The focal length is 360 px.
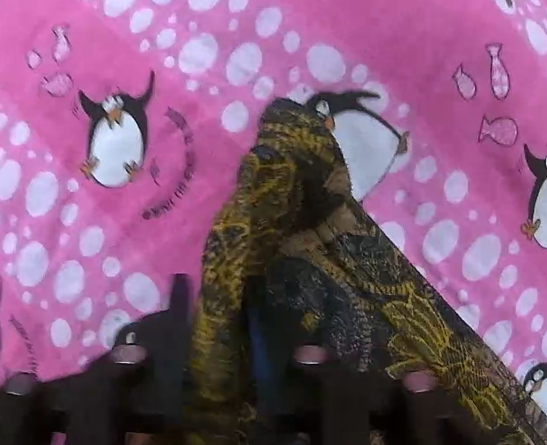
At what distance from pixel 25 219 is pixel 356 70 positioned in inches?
7.05

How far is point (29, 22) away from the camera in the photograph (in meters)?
0.151

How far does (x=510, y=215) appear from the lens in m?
0.148

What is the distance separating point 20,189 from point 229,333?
5.41 inches

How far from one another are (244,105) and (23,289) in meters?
0.148

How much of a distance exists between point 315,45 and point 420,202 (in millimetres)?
87

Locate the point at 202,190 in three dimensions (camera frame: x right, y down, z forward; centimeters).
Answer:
(-3.3, -1.5, 16.5)

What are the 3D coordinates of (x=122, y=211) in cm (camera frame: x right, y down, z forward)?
(-7.2, -0.5, 16.0)

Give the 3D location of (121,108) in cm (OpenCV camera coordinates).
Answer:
(-7.5, -5.6, 16.0)

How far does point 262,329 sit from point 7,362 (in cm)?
15.6

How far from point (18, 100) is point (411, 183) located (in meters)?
0.210

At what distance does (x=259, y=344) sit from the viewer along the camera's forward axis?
9.2 centimetres

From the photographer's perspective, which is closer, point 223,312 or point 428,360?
point 223,312

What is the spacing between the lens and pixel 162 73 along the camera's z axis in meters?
0.161

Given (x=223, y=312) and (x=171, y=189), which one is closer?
(x=223, y=312)

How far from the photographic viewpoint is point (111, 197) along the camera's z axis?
0.160 meters

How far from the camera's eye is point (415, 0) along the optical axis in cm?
12.7

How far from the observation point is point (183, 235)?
16.3 cm

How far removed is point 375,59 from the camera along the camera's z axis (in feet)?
0.472

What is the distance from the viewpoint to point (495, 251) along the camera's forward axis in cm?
15.4

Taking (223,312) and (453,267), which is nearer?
(223,312)
